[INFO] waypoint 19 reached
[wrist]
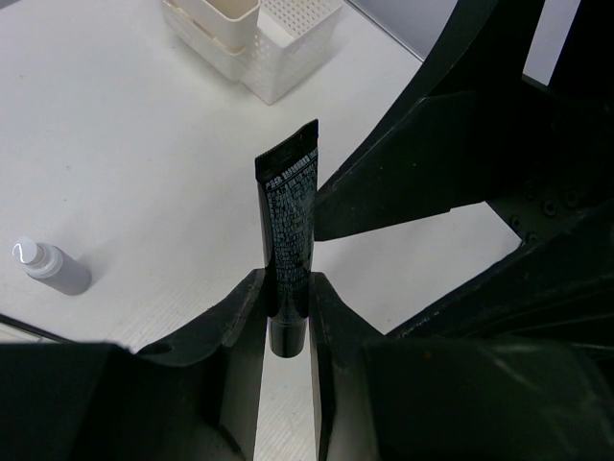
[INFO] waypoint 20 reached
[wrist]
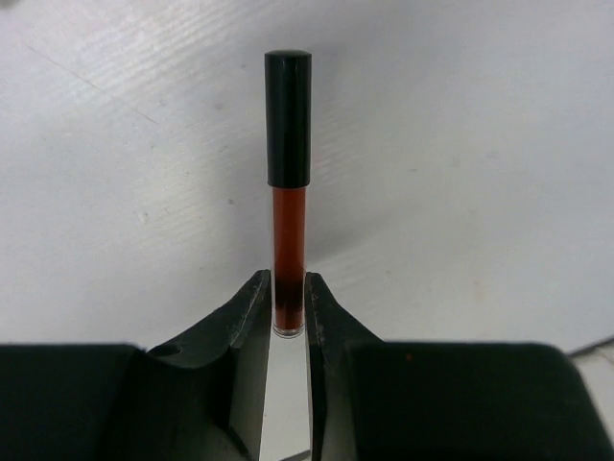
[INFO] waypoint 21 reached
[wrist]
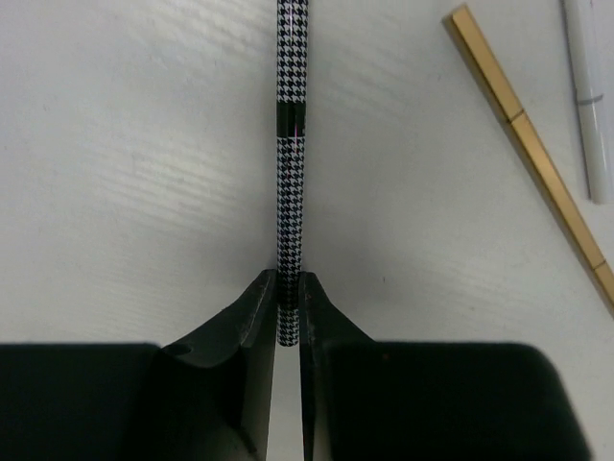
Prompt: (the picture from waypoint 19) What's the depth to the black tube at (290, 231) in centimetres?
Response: 11.1

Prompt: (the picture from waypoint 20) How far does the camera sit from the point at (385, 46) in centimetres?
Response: 14.2

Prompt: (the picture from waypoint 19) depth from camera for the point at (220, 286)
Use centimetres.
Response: 40.6

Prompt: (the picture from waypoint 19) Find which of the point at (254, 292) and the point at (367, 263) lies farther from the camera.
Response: point at (367, 263)

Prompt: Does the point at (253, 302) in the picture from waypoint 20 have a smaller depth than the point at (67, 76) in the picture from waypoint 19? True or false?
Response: True.

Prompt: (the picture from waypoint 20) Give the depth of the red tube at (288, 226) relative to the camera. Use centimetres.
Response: 12.4

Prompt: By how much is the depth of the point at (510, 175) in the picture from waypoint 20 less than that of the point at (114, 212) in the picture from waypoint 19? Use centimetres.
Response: 23.4

